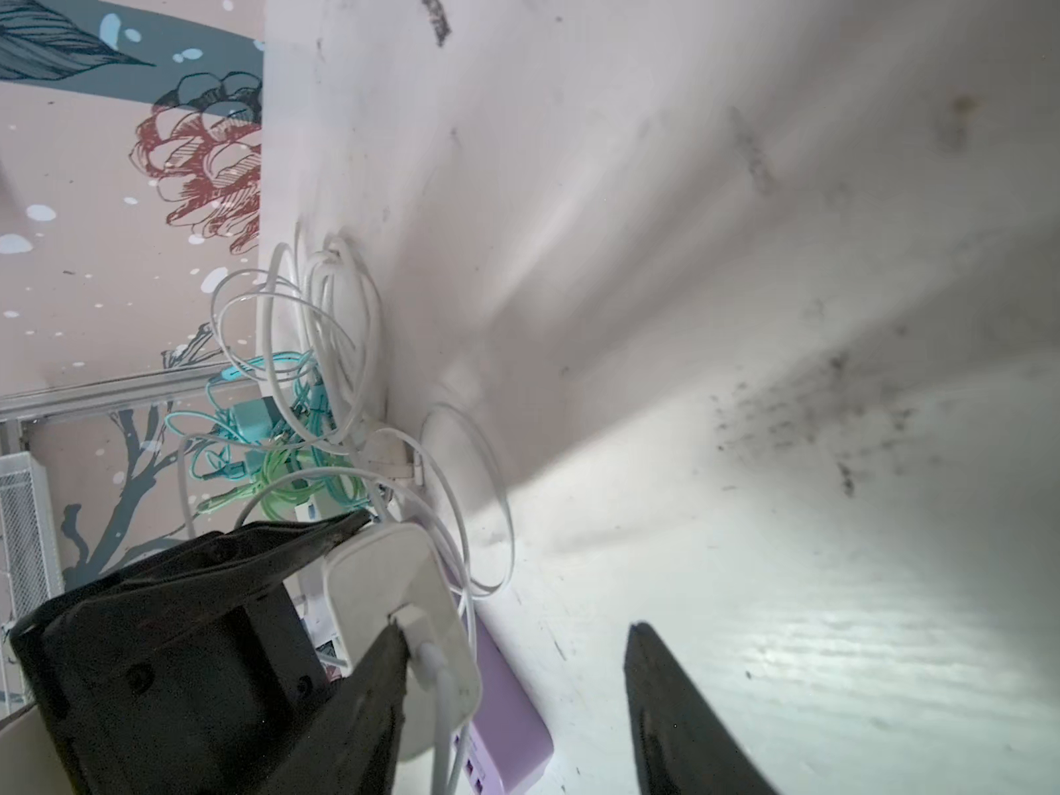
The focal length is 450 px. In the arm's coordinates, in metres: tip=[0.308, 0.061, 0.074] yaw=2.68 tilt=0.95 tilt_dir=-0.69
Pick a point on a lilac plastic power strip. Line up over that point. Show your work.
Lilac plastic power strip: at (511, 741)
Where the gripper would land: (692, 532)
Offset right in the picture ≈ -0.072 m
Offset up in the picture ≈ -0.140 m
Picture right, in the arm's axes = (cos(yaw), sin(yaw)) = (cos(2.68), sin(2.68)) = (-0.895, 0.445)
Picture up, in the arm's axes = (-sin(yaw), cos(yaw)) = (-0.445, -0.895)
Move = offset right × picture right + offset up × picture up = -0.072 × (-0.895, 0.445) + (-0.140) × (-0.445, -0.895) = (0.127, 0.093) m
Goal = tip + move = (0.308, 0.061) + (0.127, 0.093) = (0.435, 0.154) m
Distance to move = √(0.127² + 0.093²) = 0.157 m
Lined up before moving (within 0.02 m)? 0.157 ≥ 0.02, so no
